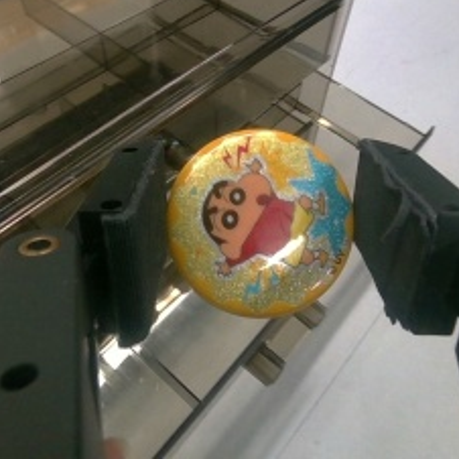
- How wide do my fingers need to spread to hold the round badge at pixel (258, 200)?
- 3.9 cm
